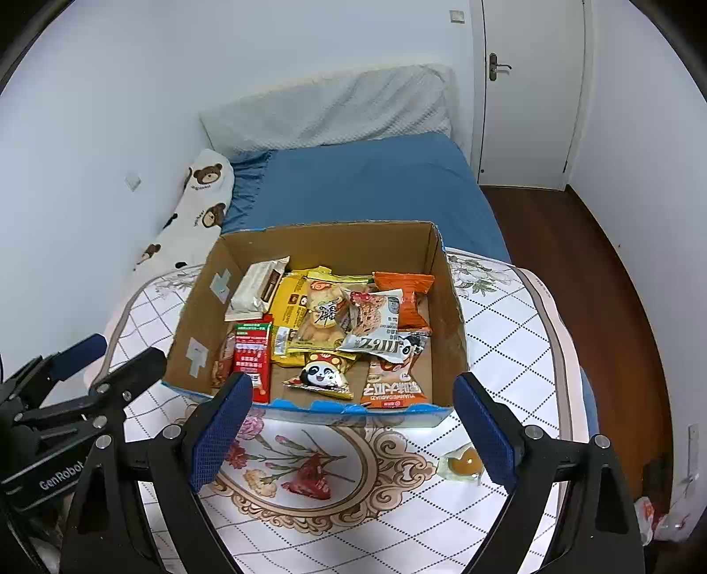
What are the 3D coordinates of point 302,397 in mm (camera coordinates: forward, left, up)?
(331, 60, -129)

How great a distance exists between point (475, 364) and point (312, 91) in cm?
152.4

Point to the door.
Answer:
[530, 88]

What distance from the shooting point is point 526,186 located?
160.9 cm

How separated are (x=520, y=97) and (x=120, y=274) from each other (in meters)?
2.294

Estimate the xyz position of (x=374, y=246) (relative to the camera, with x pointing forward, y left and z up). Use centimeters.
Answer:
(38.2, -3.6, 7.1)

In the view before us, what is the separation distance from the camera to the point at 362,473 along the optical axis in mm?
287

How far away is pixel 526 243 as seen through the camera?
4.387ft

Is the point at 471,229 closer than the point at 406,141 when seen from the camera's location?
Yes

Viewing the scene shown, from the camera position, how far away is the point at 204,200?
1.142 meters

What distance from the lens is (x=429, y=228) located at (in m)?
0.350

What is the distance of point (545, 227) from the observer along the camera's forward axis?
4.535ft

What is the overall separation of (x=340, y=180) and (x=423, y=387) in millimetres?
1045

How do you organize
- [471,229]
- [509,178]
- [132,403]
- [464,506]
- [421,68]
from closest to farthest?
[464,506], [132,403], [471,229], [421,68], [509,178]

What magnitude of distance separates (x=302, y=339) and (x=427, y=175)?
1.016 m

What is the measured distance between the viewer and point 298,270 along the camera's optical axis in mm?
432

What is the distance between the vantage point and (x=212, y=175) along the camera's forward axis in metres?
1.190

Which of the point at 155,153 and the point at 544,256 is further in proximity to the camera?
the point at 544,256
